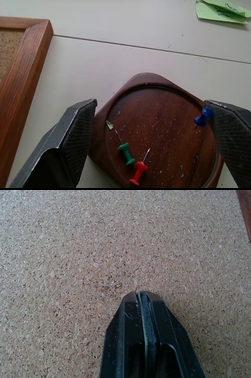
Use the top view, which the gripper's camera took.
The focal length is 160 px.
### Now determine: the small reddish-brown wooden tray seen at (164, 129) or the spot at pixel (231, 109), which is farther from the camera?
the small reddish-brown wooden tray seen at (164, 129)

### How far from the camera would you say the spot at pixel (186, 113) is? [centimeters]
approx. 13 cm

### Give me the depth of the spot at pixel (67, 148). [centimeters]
approx. 6 cm

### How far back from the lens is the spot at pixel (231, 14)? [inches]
approx. 10 in

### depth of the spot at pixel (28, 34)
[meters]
approx. 0.15 m

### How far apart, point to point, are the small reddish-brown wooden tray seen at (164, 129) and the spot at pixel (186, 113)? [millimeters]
approx. 25 mm

